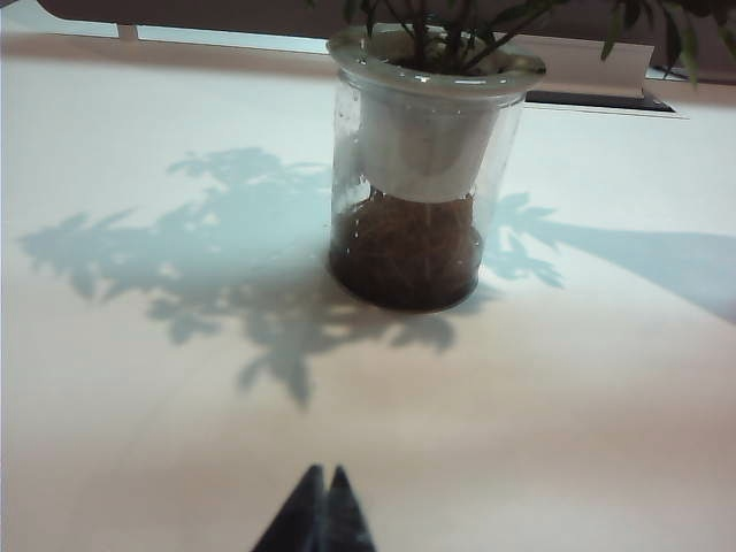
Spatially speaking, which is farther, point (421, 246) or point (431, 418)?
point (421, 246)

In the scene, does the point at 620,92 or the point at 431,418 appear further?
the point at 620,92

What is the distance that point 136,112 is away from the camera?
503mm

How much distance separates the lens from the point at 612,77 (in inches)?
28.35

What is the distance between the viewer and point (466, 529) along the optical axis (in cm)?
21.2

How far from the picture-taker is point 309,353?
0.916 feet

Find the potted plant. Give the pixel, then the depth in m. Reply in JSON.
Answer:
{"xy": [419, 184], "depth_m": 0.276}

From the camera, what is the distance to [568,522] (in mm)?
218

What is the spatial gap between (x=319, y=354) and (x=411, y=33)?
0.575 feet

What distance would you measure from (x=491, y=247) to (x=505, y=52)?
0.142 metres

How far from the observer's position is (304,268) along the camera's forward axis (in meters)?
0.337

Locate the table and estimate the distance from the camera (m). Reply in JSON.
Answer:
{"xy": [575, 404], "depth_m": 0.269}

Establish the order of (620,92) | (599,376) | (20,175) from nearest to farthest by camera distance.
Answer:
1. (599,376)
2. (20,175)
3. (620,92)

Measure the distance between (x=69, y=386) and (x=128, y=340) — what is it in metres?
0.035

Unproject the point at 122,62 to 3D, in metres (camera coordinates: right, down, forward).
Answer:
(-0.296, -0.249, 0.609)

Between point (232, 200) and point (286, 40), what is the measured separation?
42.9 cm

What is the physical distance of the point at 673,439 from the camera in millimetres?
257

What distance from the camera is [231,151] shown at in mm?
458

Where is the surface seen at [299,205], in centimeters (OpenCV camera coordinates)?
(-6.0, -5.5, 39.8)
